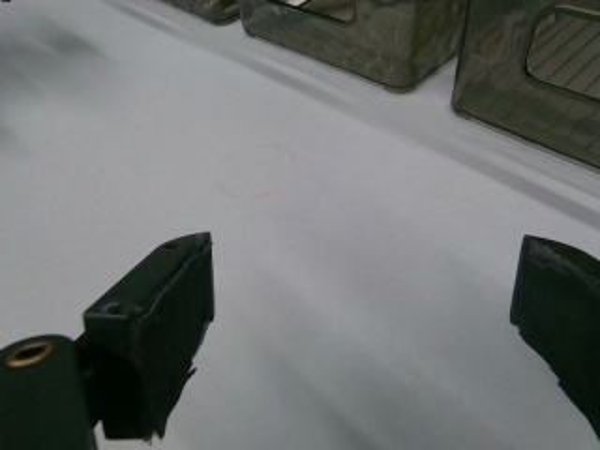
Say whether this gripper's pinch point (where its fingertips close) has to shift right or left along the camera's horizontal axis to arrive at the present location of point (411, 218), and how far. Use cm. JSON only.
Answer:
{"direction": "right", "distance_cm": 3.2}

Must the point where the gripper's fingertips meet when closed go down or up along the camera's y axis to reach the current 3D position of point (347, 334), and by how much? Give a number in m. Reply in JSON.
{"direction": "down", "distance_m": 0.029}

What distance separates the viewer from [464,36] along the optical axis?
0.600ft

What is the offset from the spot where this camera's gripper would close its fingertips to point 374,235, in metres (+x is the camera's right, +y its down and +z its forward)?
(0.015, -0.004, 0.053)

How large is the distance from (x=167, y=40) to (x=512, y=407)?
32.2 centimetres

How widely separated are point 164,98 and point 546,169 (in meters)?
0.217

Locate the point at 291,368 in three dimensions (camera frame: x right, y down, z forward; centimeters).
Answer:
(-0.3, 4.7, 13.4)

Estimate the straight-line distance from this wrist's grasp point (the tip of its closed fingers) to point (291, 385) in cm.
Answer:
5.0

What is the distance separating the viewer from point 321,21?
0.237 metres

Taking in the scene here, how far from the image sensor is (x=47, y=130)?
25.0cm

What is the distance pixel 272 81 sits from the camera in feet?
0.832

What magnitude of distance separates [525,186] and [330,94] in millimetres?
119

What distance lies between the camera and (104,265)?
175 mm

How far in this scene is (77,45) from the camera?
32.7 cm

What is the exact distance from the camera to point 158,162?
0.709 feet

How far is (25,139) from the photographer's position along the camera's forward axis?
24.7 cm

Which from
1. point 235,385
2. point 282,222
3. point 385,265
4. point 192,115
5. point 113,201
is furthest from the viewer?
point 192,115

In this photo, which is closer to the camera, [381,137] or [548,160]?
[548,160]

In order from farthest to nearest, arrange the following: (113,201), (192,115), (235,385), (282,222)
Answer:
(192,115), (113,201), (282,222), (235,385)

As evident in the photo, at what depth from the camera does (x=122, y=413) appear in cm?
6.7

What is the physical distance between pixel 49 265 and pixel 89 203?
0.120 ft

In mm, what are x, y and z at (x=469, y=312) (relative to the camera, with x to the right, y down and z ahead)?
(59, 30, 137)

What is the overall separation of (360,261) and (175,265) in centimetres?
9.2

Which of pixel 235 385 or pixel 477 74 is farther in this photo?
pixel 477 74

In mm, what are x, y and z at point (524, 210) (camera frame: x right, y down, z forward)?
(92, -6, 162)

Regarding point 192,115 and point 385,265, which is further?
point 192,115

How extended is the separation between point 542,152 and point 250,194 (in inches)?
5.38
